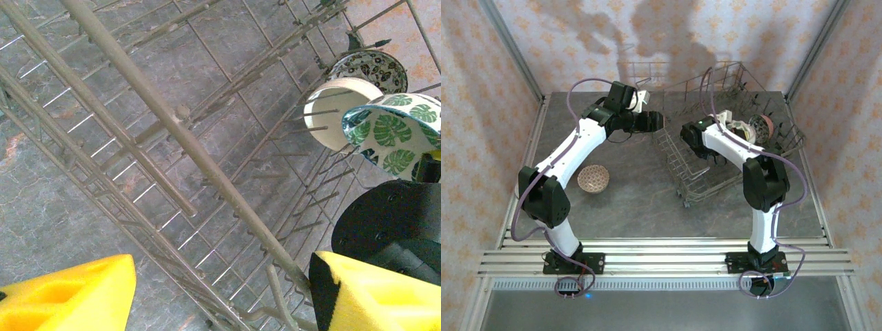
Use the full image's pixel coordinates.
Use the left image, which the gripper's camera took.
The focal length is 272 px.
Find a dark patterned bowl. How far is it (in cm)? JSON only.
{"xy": [368, 69], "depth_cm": 42.6}
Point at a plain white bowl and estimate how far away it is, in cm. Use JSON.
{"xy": [338, 111], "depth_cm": 38.7}
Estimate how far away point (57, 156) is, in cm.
26.9
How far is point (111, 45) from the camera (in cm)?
9.1
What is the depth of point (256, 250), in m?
0.38
